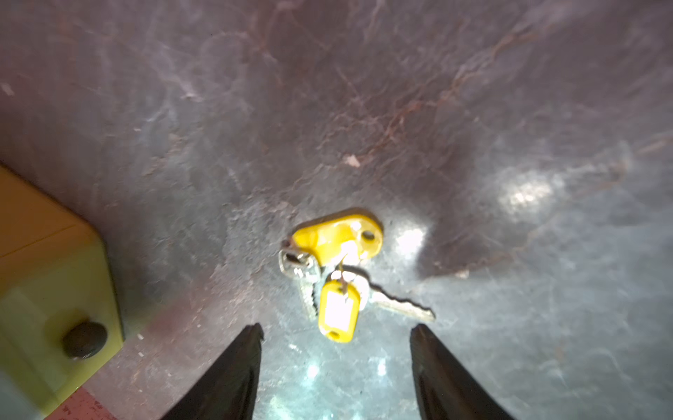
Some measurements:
- distance camera the dark knob seen at (84, 340)
- 20.8 centimeters.
- If you measured from the camera, how much farther would the keys seen at (337, 283) be than the table seen at (473, 109)?
- 4.9 centimeters.
- The drawer seen at (55, 254) is how far from the camera?
- 17.0 centimeters.
- Compared with the surface at (217, 274), is the surface at (414, 191) closer to the camera? (yes/no)
- Yes.
- What is the distance between the camera and the surface at (264, 160)?
- 11.0 centimeters.
- Which lies at a shorter distance from the camera: the surface at (393, 79) or the surface at (331, 211)?
- The surface at (393, 79).
